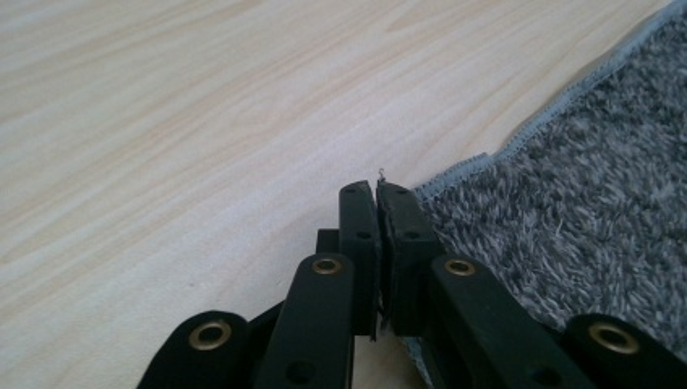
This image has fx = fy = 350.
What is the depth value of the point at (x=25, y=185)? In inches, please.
Roughly 5.3 inches.
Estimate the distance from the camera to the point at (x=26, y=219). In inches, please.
Maybe 5.1 inches.
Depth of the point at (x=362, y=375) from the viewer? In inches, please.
It's about 4.2 inches away.
